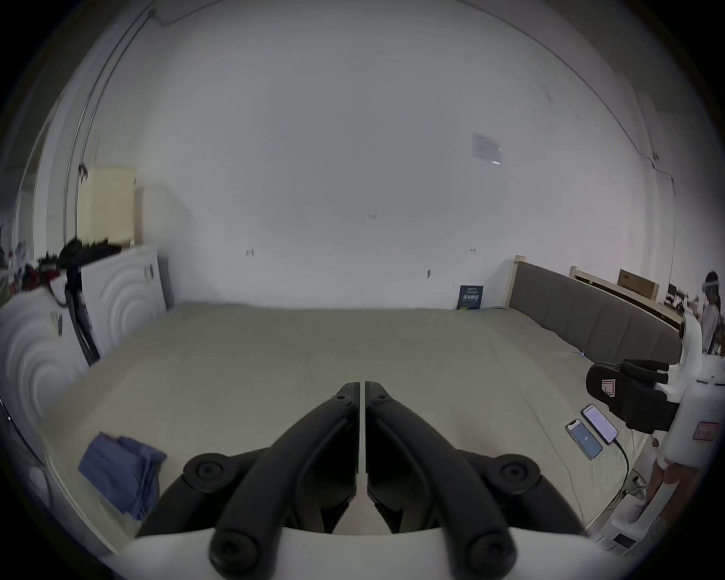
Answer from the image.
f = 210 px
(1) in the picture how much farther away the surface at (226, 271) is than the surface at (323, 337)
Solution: About 20.6 cm further away.
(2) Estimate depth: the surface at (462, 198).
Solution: Approximately 104.6 cm.
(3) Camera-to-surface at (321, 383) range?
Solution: About 57.2 cm from the camera.
